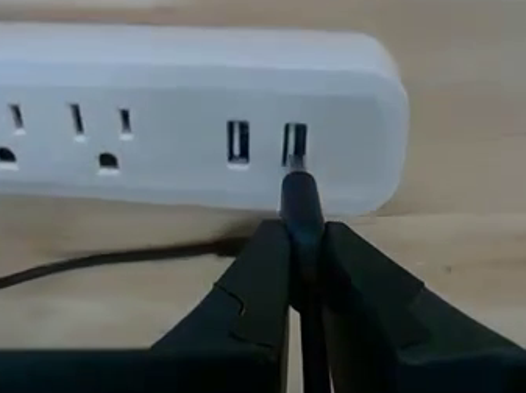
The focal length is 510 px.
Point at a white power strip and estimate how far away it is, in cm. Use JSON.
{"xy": [106, 111], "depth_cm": 12.8}
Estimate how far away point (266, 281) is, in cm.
7.4
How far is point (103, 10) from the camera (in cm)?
14.2
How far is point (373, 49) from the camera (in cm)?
13.0
